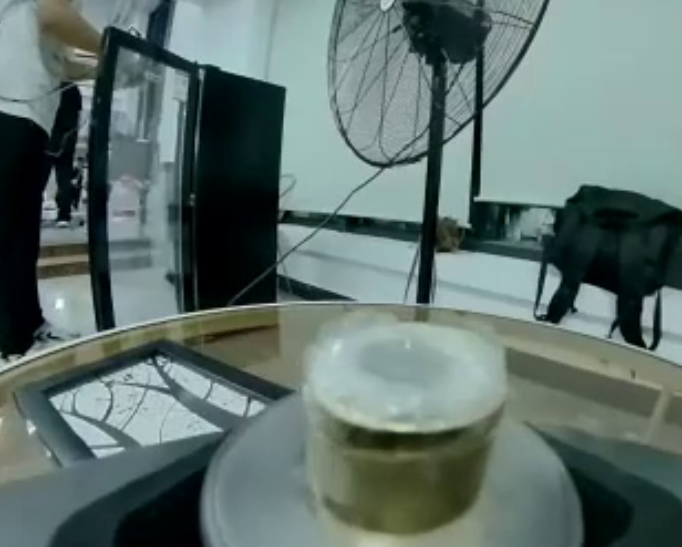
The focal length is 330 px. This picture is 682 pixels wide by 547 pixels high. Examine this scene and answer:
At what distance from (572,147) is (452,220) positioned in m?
0.62

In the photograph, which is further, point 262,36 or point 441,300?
point 262,36

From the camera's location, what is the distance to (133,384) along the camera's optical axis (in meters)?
0.20

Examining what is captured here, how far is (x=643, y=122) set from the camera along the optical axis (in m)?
0.85

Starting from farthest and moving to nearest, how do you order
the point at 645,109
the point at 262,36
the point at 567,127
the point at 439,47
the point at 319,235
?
the point at 262,36
the point at 319,235
the point at 567,127
the point at 645,109
the point at 439,47

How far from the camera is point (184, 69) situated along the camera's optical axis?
1031mm

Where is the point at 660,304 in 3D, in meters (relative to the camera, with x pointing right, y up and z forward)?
(0.956, -0.106, 0.741)

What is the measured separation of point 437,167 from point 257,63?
2.34 meters

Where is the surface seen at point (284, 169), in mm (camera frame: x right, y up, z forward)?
(-430, 772, 2424)

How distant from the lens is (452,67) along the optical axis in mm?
693

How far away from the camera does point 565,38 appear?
38.63 inches

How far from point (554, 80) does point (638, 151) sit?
1.459ft

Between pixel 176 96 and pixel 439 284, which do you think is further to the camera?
pixel 439 284

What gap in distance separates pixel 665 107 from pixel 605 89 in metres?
0.24

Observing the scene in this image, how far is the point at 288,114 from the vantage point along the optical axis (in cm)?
231.1

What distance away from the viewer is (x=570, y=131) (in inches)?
41.94

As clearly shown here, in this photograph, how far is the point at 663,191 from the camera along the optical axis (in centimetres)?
85.2

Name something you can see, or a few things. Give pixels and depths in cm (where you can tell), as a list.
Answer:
- standing fan [443,27]: 64.5 cm
- container [408,426]
